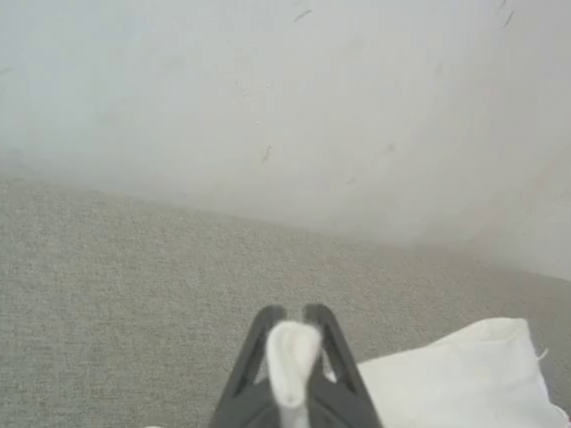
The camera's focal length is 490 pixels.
Give the depth of the wall @ (275, 53) relative to the camera. Give it in metres.
Answer:
0.415
does point (103, 337) sit closer to the lens than point (335, 118) does
(Y/N)
Answer:
Y
Tell me how far into the scene point (295, 206) sits, measured from the camera. Give it in metres.
Answer:
0.544
how much behind point (61, 326) is point (533, 151)
Give it in metres.
Answer:
0.345
How far is point (244, 43) from where the picture was taken, in metres?
Answer:
0.402
Need depth of point (80, 171) from the camera. Give it in metres.
Answer:
0.449
Point (80, 171) and point (335, 118): distance, in metres?
Answer:
0.237
